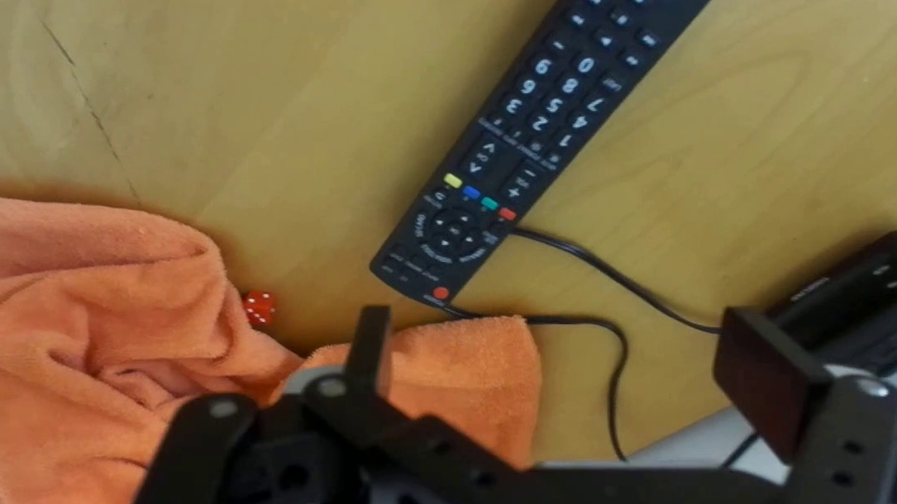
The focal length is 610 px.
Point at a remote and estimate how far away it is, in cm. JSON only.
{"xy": [622, 14], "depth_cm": 24.4}
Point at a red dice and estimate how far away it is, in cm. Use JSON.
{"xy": [258, 301], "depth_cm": 39.1}
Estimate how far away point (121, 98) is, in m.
0.317
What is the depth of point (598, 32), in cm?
24.9
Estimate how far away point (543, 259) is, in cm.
35.2
